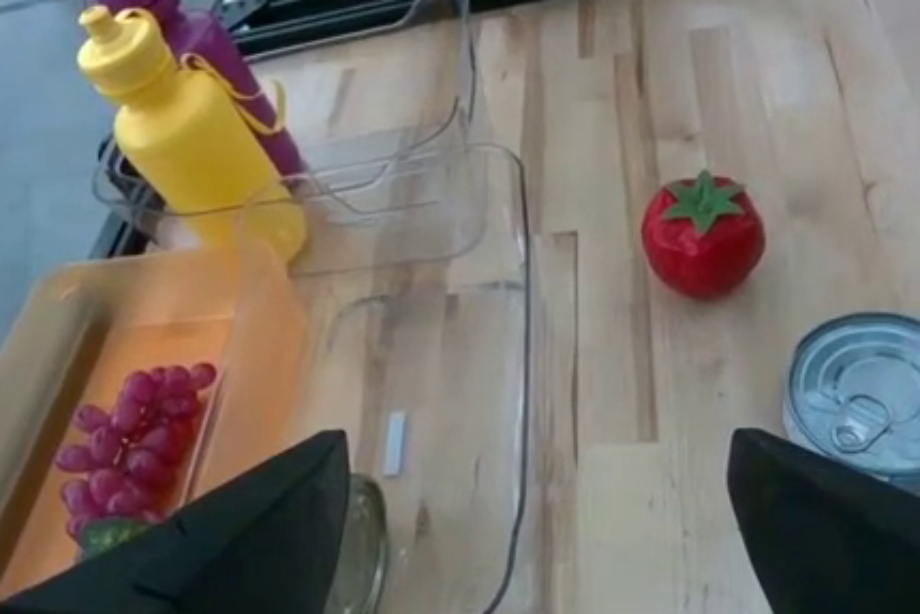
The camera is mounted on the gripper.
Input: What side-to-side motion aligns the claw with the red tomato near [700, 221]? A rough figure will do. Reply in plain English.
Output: Roughly 11 cm right for the red tomato near [700, 221].
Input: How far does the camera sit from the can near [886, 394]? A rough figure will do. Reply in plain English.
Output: Approximately 32 cm.
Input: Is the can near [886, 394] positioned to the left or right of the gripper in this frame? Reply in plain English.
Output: Easy: right.
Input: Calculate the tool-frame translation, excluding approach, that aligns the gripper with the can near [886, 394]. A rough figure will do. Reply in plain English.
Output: In the gripper's own frame, pointing the fingers straight at the can near [886, 394] calls for a shift of 18 cm right and 8 cm down.
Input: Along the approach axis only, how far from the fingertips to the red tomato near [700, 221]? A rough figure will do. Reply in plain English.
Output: 27 cm along the approach axis.
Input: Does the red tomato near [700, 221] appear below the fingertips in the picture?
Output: No.
